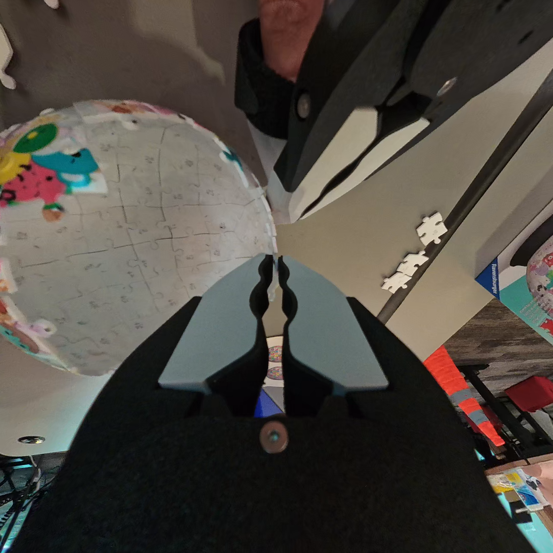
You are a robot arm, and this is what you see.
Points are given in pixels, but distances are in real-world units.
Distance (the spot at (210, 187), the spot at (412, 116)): 9.6 centimetres
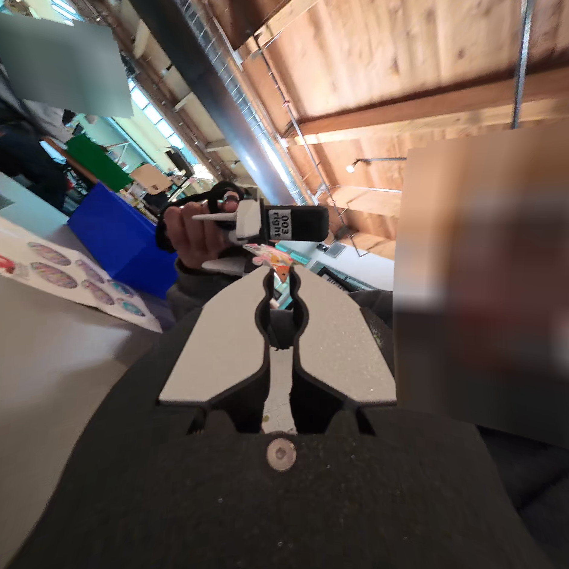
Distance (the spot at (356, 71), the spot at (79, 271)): 359.2 centimetres
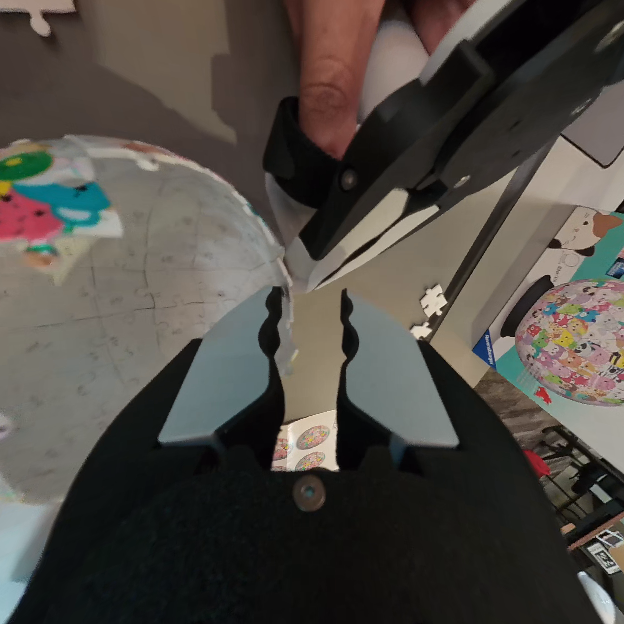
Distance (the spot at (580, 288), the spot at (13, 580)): 67.2 centimetres
